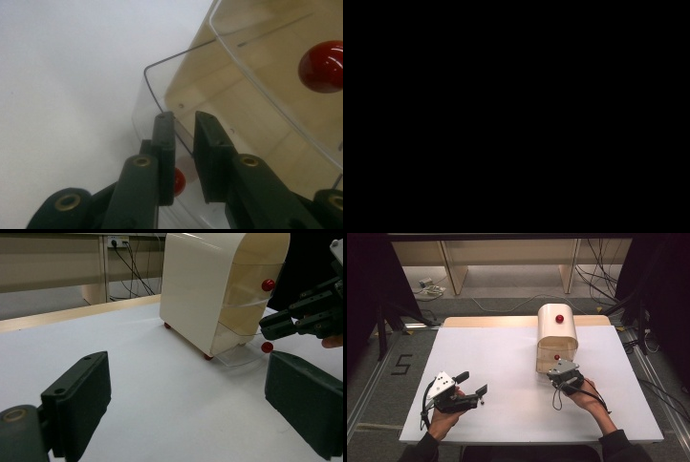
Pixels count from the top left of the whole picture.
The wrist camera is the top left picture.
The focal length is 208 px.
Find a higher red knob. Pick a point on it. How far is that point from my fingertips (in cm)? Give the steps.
Where the fingertips would meet: at (182, 126), depth ≈ 11.2 cm
Higher red knob: at (331, 65), depth ≈ 6.7 cm
Forward = object depth - fingertip depth = 6.7 - 11.2 = -4.5 cm
Right of the fingertips ≈ 4.5 cm
Down from the fingertips ≈ -2.3 cm
Total distance = sqrt(forward^2 + right^2 + down^2) = sqrt((-4.5)^2 + 4.5^2 + (-2.3)^2) = 6.8 cm
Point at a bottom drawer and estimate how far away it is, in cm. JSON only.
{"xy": [231, 106], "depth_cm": 21.9}
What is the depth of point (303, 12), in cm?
17.9
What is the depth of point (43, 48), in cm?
20.2
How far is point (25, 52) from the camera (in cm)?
19.3
